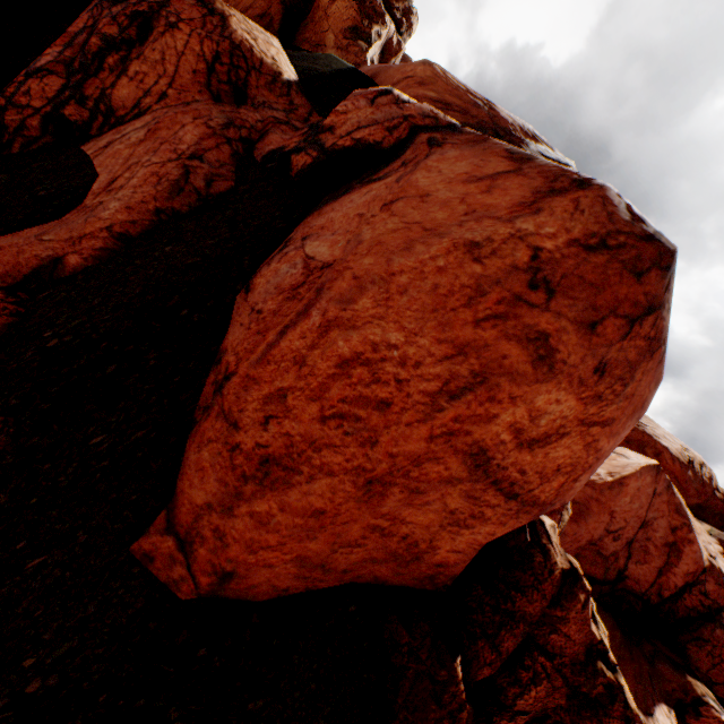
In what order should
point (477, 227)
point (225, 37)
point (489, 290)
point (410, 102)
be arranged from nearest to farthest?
point (489, 290) → point (477, 227) → point (410, 102) → point (225, 37)

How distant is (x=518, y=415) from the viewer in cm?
285

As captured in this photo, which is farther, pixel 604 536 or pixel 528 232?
pixel 604 536

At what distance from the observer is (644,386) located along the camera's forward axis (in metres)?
3.36

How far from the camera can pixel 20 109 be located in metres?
6.21

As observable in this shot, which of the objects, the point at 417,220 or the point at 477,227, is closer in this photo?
the point at 477,227

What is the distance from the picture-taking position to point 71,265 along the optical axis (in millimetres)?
4617

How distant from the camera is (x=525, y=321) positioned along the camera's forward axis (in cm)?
267

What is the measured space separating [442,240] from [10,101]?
8.21 meters

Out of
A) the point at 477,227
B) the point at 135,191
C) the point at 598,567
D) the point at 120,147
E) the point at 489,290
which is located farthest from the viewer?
the point at 598,567

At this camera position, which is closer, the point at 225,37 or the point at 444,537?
the point at 444,537

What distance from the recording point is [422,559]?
347cm

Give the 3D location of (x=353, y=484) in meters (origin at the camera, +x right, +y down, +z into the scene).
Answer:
(-0.07, 0.95, 2.82)

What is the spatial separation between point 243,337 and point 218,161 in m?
3.44

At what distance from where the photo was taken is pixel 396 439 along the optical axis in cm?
275

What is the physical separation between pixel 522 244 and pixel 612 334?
0.94m

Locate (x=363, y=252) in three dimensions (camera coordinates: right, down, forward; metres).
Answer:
(0.02, -0.98, 3.24)

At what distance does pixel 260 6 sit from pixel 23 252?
19714mm

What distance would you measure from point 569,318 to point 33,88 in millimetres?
9231

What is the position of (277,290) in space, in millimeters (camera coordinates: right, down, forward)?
(-865, -737, 3715)

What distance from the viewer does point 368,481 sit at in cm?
282

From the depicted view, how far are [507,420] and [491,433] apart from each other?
0.53 ft

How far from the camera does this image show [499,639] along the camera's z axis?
3.51 metres
